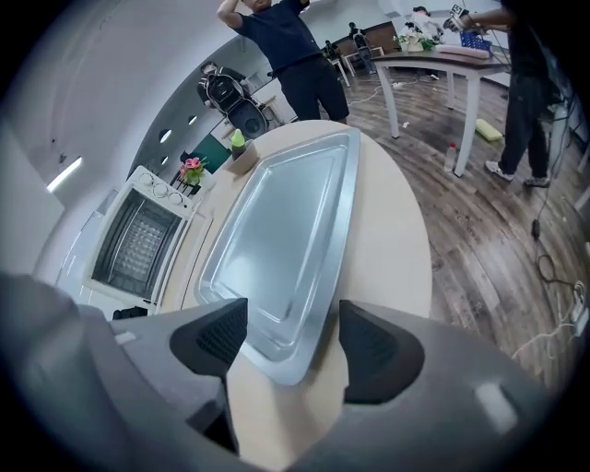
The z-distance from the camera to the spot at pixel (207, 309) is 2.4 inches.
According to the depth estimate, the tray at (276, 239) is 6.9 inches from the camera.
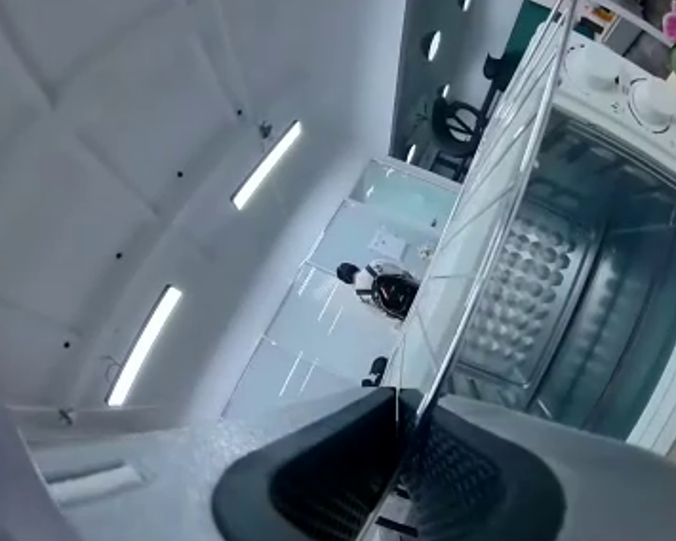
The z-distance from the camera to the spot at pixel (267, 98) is 141.6 inches.
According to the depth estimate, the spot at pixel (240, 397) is 141.4 inches from the camera.
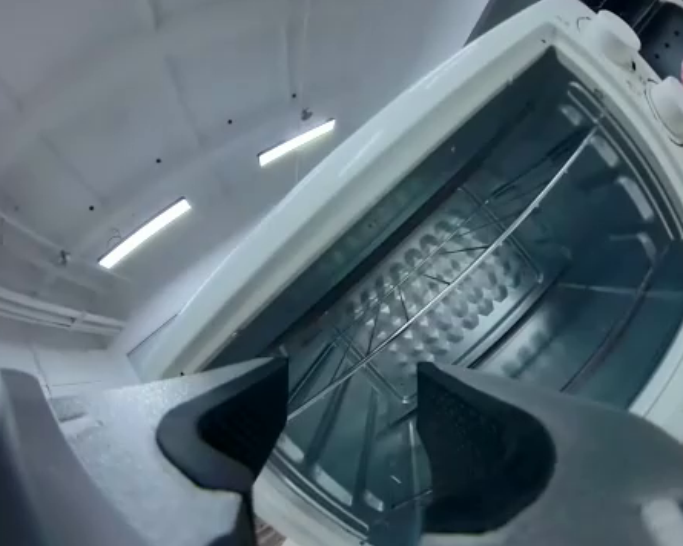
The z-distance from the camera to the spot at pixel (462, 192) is 12.2 inches.
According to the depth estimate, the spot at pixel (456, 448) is 2.6 inches from the camera.
